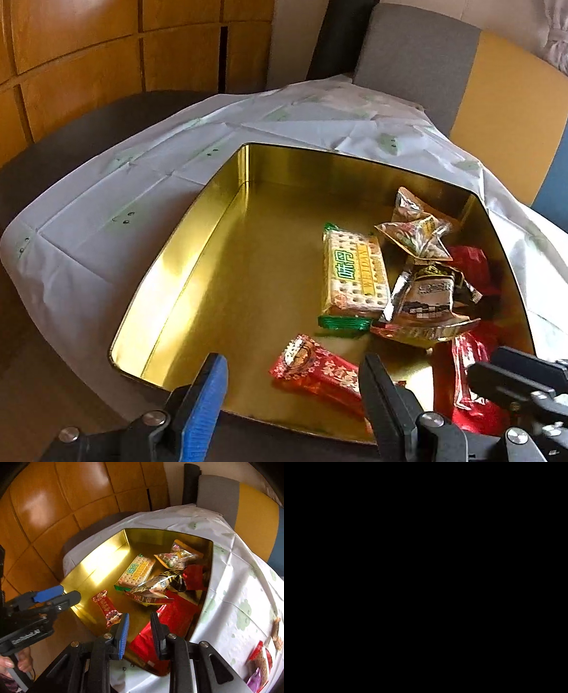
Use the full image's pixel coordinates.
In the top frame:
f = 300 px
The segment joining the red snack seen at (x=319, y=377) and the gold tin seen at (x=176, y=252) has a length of 13 cm.
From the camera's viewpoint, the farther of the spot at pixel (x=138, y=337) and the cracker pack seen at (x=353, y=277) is the cracker pack seen at (x=353, y=277).
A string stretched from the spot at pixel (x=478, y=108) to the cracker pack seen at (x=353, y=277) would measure 91 cm.
